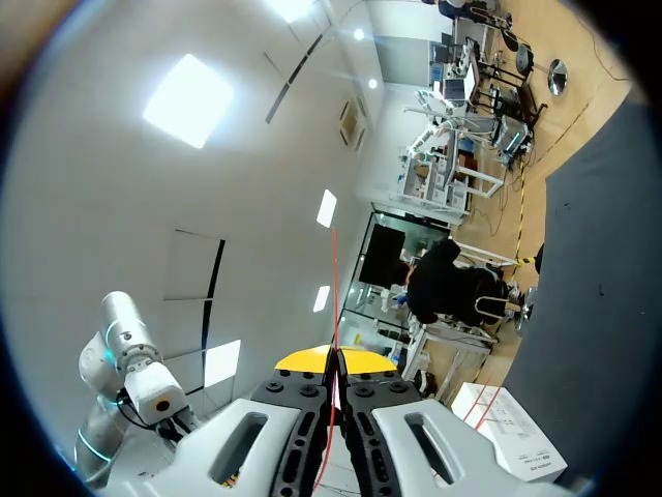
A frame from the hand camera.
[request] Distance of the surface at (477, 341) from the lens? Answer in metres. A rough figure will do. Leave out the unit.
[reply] 1.7
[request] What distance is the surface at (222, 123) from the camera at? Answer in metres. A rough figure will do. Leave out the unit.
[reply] 1.4
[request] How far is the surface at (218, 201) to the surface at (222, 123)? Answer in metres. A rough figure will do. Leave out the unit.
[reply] 0.7
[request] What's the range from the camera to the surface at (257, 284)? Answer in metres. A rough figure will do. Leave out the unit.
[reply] 2.6
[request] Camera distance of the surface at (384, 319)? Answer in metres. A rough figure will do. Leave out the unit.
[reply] 5.8
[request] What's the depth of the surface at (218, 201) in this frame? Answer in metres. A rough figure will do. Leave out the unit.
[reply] 1.7
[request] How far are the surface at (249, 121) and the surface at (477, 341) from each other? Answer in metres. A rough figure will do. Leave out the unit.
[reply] 3.0
